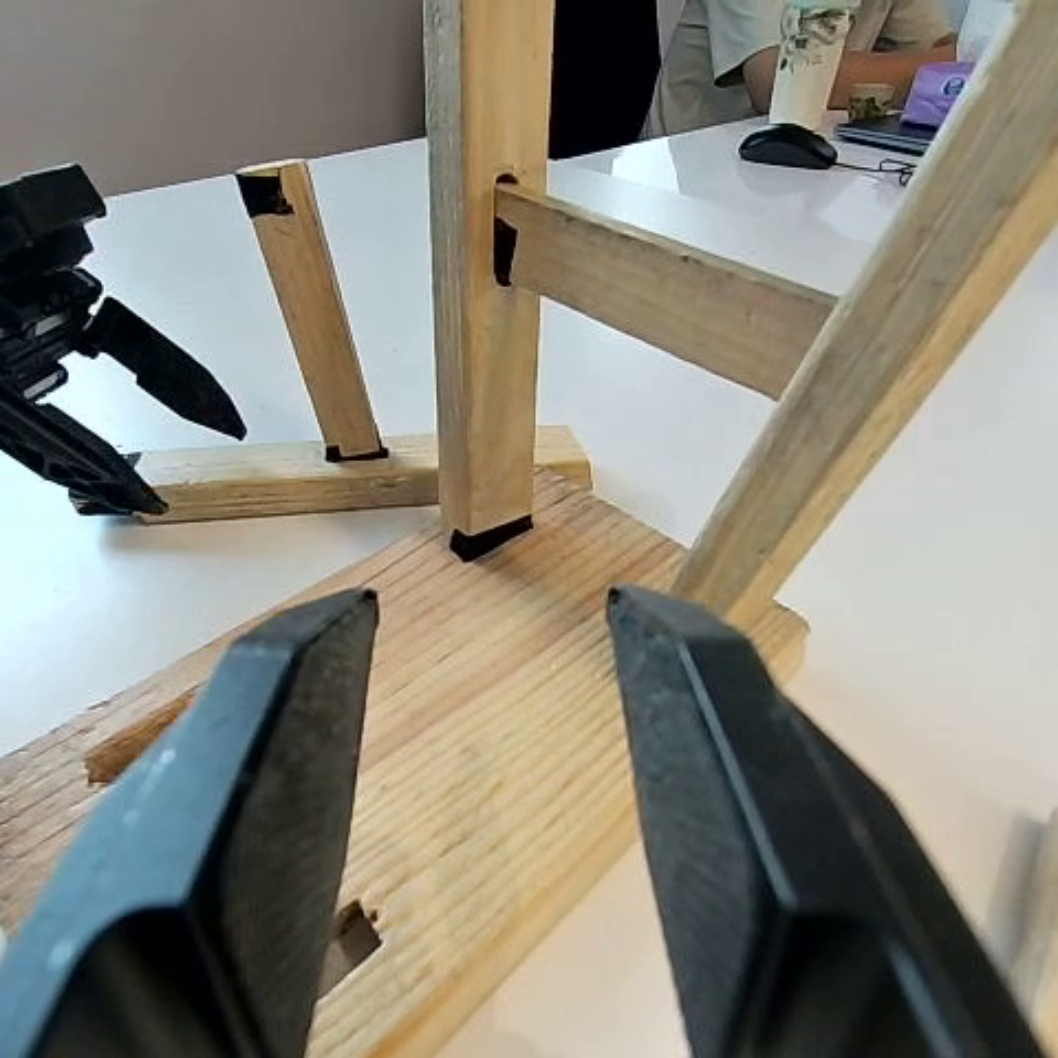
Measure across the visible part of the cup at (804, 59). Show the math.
True size ≈ 7.0 cm
Edge pixels: (779, 56), (838, 65)
Size in the image = sqrt((838 - 779)^2 + (65 - 56)^2) = 60 px
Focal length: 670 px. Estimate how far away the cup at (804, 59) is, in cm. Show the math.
Distance from the camera = focal length * true size / size in the image = 670 * 7.0 / 60 = 78.2 cm
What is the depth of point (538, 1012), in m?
0.165
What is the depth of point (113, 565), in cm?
28.7
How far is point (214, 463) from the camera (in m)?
0.310
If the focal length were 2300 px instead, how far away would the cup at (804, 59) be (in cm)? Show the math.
Distance from the camera = focal length * true size / size in the image = 2300 * 7.0 / 60 = 268.3 cm
